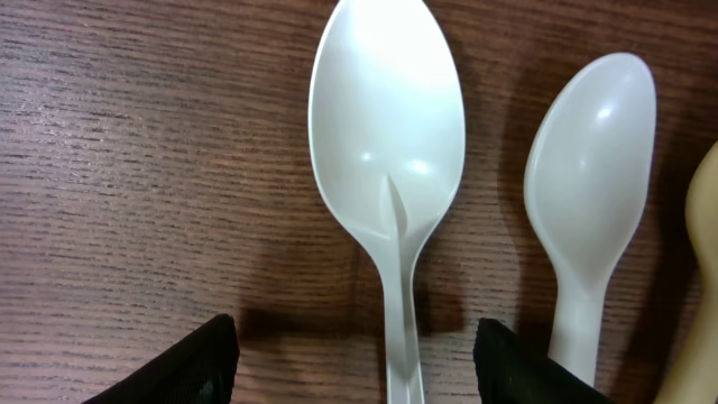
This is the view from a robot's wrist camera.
### Is the white spoon located at (591, 150) less than 12 cm away from the gripper tips or not? Reply YES or NO.
YES.

